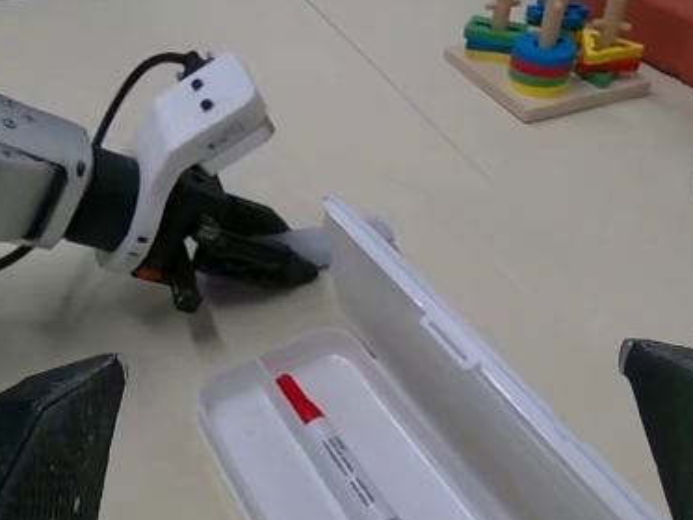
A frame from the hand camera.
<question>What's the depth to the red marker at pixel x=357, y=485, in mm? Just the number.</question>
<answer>310</answer>
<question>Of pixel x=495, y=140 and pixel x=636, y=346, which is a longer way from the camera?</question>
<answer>pixel x=495, y=140</answer>
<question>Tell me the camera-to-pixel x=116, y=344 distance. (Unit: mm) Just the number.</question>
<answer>377</answer>
